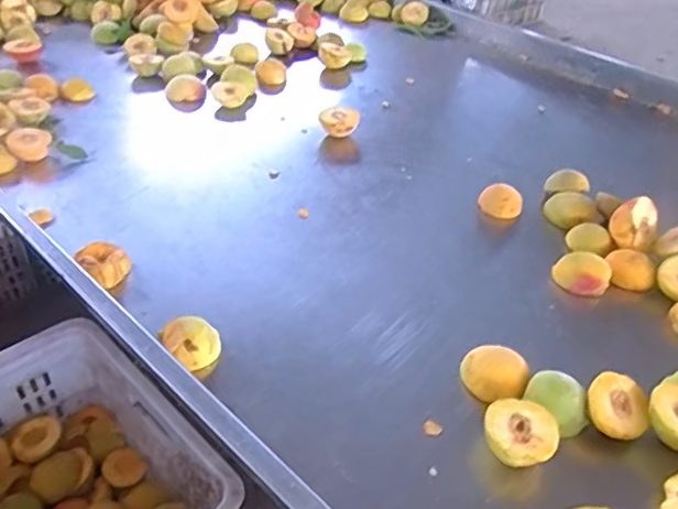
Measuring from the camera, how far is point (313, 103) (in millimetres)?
1086

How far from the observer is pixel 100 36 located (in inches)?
46.94

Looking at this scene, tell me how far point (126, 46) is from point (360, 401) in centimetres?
84.8

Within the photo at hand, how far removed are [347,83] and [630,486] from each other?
0.834m

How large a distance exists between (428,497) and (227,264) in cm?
34.9

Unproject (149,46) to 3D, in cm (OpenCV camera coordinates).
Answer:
(-35.2, -38.5, 114.1)

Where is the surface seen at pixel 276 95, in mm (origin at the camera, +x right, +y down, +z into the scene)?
(-111, -284, 1097)

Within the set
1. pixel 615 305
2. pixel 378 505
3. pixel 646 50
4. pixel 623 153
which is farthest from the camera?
pixel 646 50

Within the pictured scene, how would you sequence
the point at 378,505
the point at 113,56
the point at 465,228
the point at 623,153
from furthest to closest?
the point at 113,56 > the point at 623,153 > the point at 465,228 > the point at 378,505

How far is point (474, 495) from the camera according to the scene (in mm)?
527

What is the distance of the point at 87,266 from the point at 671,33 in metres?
2.552

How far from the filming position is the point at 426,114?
1.070 meters

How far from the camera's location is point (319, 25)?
1328 mm

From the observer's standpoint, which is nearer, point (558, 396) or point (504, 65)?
point (558, 396)

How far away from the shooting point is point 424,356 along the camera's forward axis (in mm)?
645

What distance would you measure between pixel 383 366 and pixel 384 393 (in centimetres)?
3.4

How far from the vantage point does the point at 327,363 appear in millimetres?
627

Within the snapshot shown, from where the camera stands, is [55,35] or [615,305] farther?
[55,35]

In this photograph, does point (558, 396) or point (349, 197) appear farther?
point (349, 197)

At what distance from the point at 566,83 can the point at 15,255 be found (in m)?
1.098

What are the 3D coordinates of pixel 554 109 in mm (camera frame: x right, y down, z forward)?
(383, -258, 1096)

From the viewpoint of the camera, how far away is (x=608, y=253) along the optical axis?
0.768 m

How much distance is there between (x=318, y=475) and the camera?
537 millimetres
